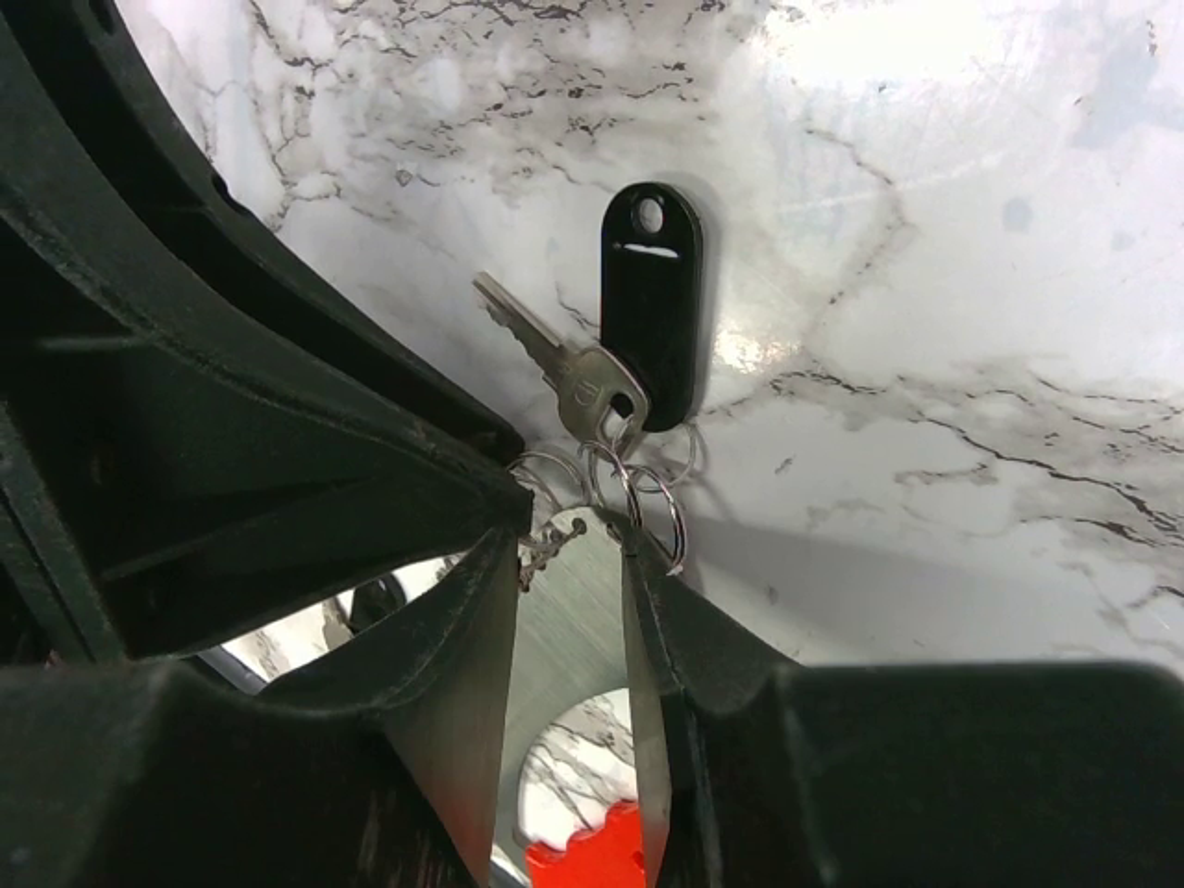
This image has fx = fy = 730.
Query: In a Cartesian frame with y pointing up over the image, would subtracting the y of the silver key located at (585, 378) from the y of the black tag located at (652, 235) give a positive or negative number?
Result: positive
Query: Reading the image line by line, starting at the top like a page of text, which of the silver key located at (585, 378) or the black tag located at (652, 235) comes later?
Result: the silver key
